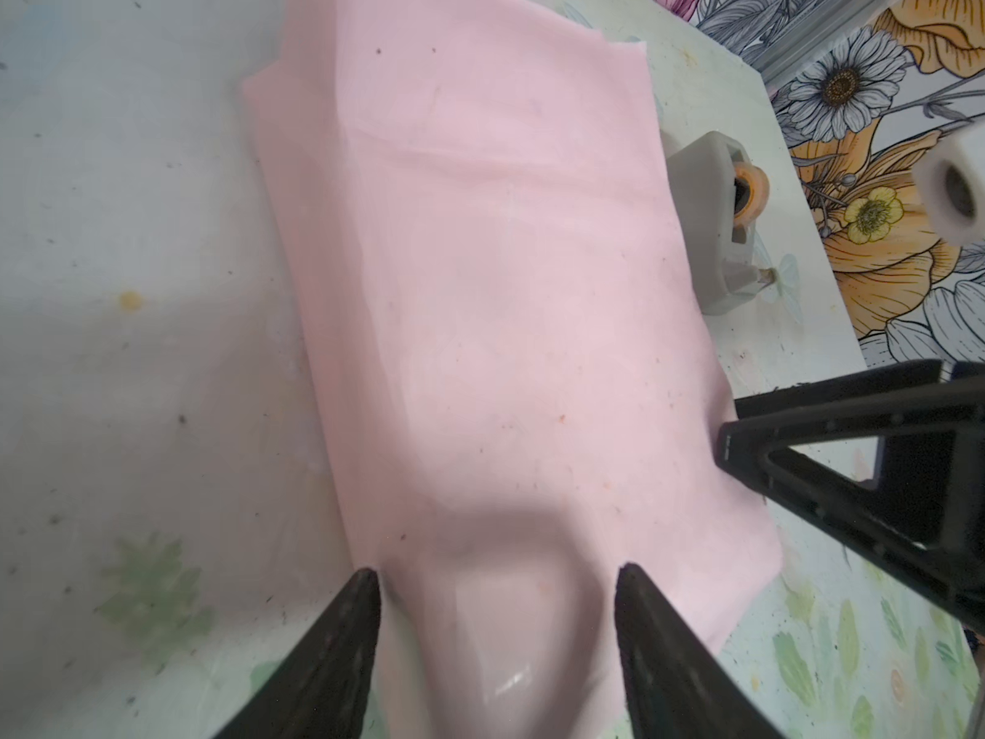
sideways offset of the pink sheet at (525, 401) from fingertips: 0.008 meters right
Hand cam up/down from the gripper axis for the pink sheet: Up
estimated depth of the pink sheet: 0.108 meters
